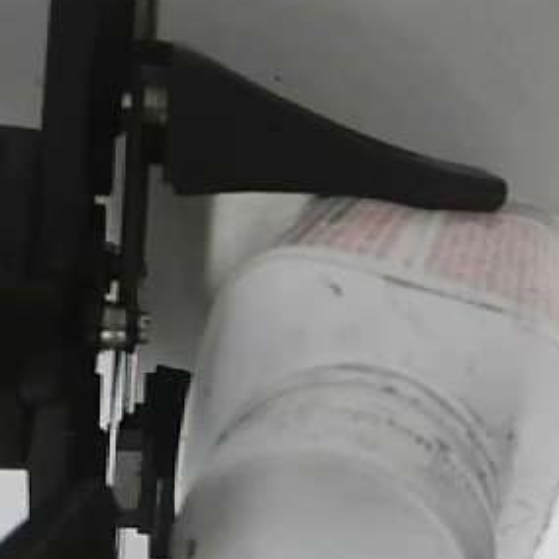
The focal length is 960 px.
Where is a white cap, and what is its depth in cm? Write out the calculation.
Location: (332, 538)
Edges: (175, 541), (491, 541)
Size in pixels = 491 - 175 = 316 px
Physical size ≈ 3.9 cm
Distance from the camera = focal length × physical size / size in pixels = 960 × 3.9 / 316 = 11.8 cm
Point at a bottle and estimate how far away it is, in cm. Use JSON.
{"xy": [389, 391], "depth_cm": 12.2}
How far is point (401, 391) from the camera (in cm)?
12.3
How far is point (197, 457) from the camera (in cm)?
14.4
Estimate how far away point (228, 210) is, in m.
0.237
